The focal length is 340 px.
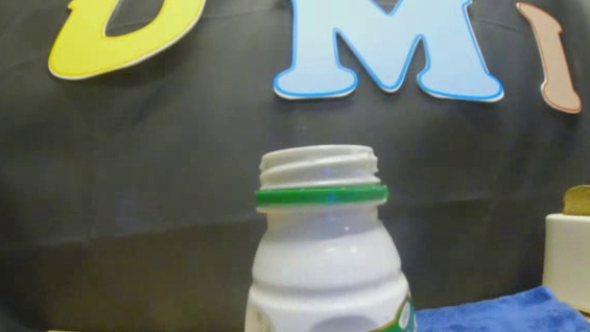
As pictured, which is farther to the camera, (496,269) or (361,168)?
(496,269)

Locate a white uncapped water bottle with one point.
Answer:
[322,314]

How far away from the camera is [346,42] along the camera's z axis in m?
0.495

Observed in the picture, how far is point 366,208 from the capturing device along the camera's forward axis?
0.308 feet

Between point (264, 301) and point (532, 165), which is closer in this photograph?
point (264, 301)

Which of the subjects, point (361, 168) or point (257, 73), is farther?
point (257, 73)

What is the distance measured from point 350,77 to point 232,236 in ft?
1.015

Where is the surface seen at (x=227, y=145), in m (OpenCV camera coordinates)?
(-0.095, -0.035, 0.464)

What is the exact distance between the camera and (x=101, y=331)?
1.407 feet

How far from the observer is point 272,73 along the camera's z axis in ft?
1.588

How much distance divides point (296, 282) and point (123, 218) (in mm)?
447

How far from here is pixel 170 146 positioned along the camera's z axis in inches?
18.31

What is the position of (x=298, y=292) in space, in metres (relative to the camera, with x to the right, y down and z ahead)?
(0.000, 0.038, 0.083)

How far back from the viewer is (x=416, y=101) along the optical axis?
48.1 centimetres

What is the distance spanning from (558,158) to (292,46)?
0.511 metres

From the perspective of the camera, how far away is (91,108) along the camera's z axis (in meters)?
0.480

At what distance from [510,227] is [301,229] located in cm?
50.7

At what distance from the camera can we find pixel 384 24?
505 millimetres
